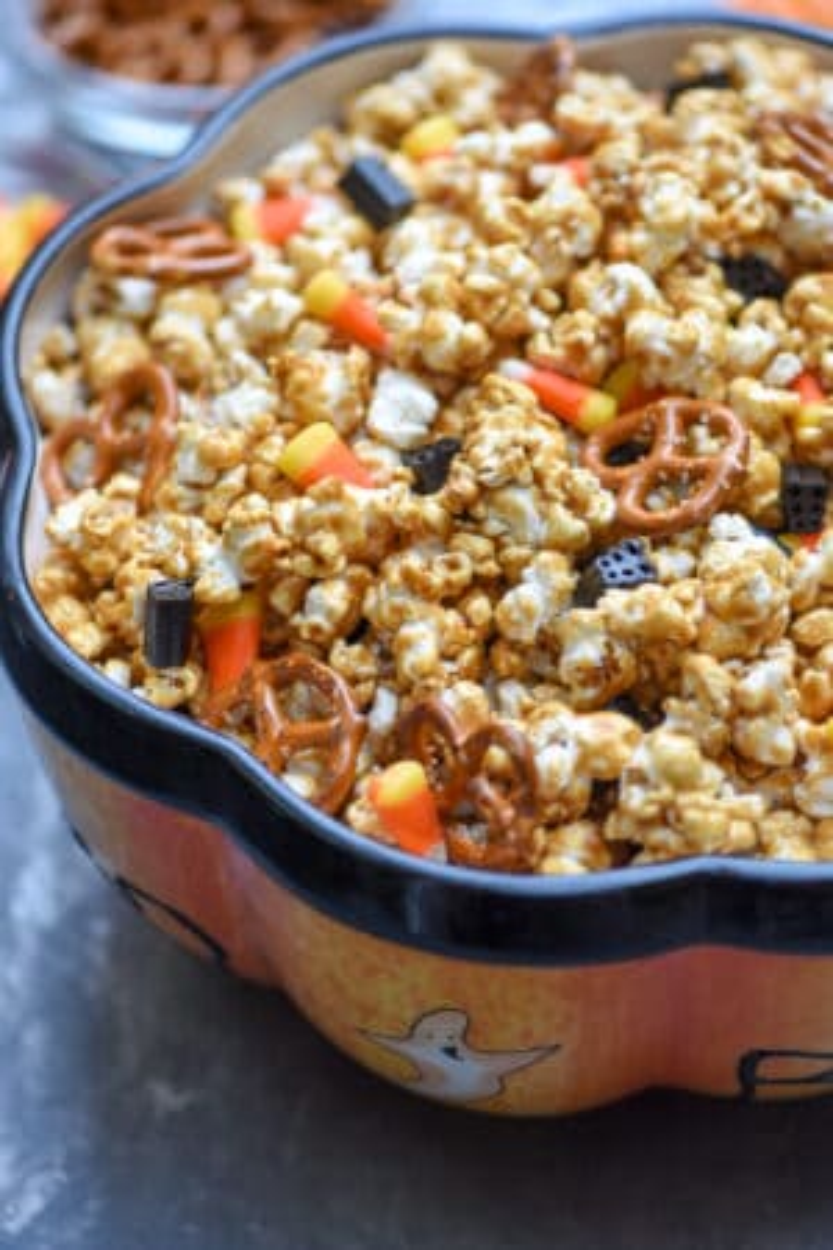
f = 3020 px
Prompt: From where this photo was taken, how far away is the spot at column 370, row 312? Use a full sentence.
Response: The distance from the camera to the spot at column 370, row 312 is 55.3 cm.

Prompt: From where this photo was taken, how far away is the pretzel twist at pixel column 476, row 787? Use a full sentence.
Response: The distance from the camera to the pretzel twist at pixel column 476, row 787 is 49.0 cm.

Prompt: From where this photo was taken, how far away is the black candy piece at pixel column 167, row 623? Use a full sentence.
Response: The distance from the camera to the black candy piece at pixel column 167, row 623 is 51.6 cm.

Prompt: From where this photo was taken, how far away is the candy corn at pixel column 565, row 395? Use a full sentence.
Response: The distance from the camera to the candy corn at pixel column 565, row 395 is 53.4 cm.

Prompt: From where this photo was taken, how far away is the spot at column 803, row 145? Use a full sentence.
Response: The distance from the camera to the spot at column 803, row 145 is 56.5 cm.

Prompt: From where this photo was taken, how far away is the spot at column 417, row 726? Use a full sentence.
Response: The distance from the camera to the spot at column 417, row 726 is 50.0 cm.

